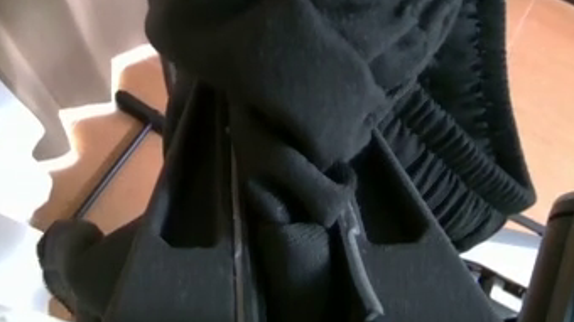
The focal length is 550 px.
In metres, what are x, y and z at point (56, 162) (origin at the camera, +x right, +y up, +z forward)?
(-0.562, -0.005, 1.291)

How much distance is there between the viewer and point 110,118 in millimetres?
1406

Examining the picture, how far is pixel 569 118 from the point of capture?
61.26 inches

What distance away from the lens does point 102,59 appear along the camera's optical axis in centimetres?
127.6

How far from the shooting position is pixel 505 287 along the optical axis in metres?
1.083

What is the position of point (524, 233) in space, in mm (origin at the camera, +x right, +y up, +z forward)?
(437, -132, 1087)

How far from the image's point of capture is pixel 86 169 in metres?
1.335

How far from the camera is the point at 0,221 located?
60.3 cm

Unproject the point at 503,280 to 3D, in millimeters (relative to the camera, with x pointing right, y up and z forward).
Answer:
(394, -217, 1077)

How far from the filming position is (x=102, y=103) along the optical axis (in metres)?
1.413

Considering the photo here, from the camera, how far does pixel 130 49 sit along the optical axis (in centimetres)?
138.3

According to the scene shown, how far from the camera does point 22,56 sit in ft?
3.372
